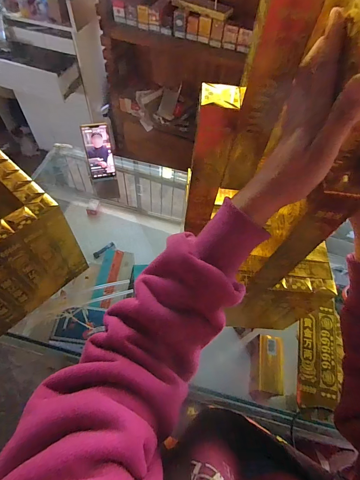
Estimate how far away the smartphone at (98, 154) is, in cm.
78.1
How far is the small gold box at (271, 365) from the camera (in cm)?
74.3
